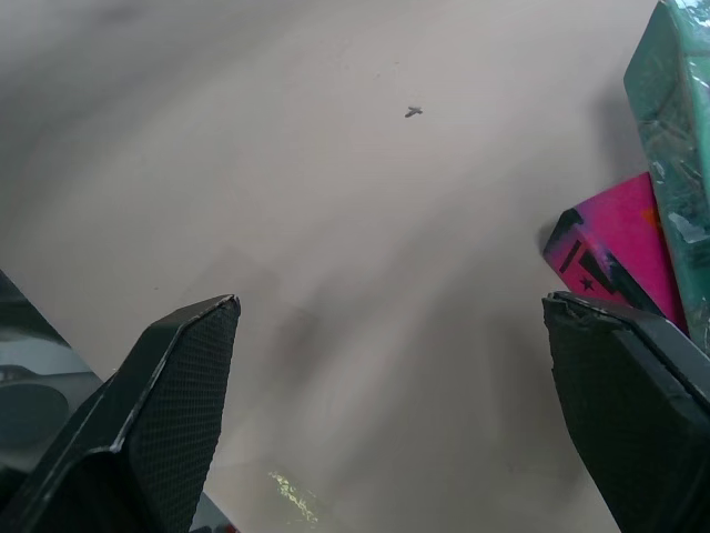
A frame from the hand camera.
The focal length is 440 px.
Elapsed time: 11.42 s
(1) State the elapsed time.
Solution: 11.42 s
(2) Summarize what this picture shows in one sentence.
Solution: Two black gripper fingers are open above a pale surface, with a pink item and a shiny green item at the right edge.
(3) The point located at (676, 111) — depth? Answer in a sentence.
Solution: The depth of the point located at (676, 111) is 5.2 inches.
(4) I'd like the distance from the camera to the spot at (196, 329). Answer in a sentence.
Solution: The picture puts the spot at (196, 329) at a depth of 3.1 inches.
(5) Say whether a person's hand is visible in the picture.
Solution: No, none is visible.
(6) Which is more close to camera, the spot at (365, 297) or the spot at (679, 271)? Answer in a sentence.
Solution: Between the spot at (679, 271) and the spot at (365, 297), the nearer to the camera turns out to be the spot at (679, 271).
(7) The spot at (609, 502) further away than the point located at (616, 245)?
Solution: no
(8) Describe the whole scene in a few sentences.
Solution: A pair of dark gripper fingers reaches in from the lower left and lower right over a pale, mostly bare surface with soft shadows and a few small marks. At the right, a bright pink item with black markings sits against a green item with a shiny, clear-looking covering. Part of a grey and black object shows at the lower left.
